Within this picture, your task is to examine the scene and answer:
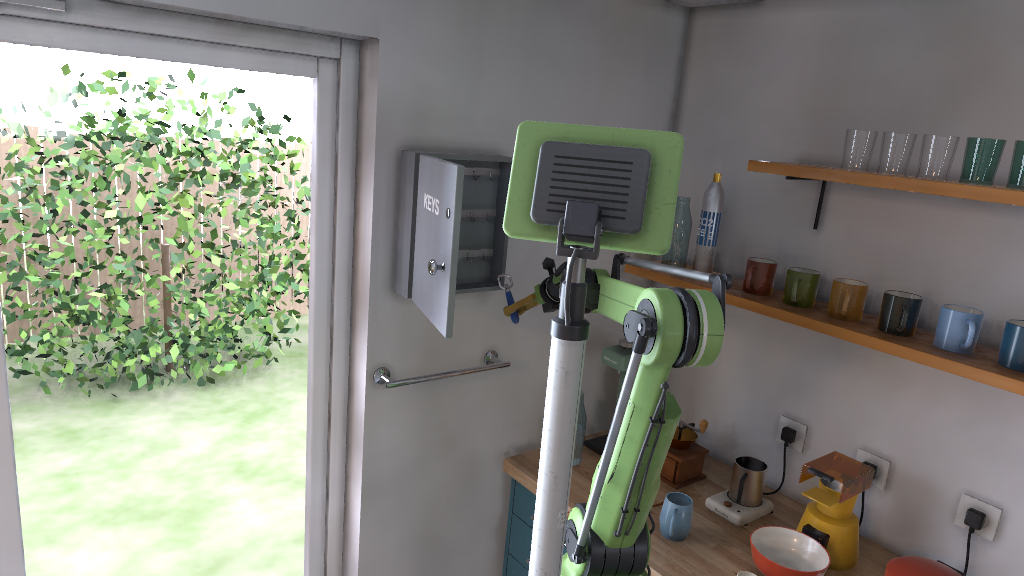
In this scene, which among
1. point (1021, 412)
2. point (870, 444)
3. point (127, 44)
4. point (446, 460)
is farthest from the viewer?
point (446, 460)

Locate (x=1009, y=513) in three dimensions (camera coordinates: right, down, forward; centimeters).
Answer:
(113.5, 51.4, 154.6)

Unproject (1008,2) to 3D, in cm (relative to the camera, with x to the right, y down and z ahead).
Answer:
(108.2, -62.2, 147.7)

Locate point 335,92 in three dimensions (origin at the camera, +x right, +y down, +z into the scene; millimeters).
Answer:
(-428, -474, 1643)

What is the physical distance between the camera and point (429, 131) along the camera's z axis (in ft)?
5.563

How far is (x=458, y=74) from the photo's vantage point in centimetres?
170.5

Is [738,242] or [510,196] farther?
[738,242]

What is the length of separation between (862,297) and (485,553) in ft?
4.479

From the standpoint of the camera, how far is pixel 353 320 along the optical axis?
5.889 ft

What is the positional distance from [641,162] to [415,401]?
3.607ft

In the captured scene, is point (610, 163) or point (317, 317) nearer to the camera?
point (610, 163)

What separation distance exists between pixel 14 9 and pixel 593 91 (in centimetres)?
137.0

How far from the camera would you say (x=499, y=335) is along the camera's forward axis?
1997 mm

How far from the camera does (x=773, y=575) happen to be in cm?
155.3

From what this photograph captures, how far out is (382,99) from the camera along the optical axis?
1601mm

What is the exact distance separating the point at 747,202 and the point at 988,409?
0.811m

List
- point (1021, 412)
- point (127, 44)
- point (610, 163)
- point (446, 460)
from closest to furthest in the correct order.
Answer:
point (610, 163) → point (127, 44) → point (1021, 412) → point (446, 460)

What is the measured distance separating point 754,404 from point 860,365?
14.03 inches

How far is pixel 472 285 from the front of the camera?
1.838 metres

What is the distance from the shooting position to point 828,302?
1849 millimetres

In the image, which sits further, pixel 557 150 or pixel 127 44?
pixel 127 44

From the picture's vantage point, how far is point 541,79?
1862mm

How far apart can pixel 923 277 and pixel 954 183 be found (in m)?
0.336
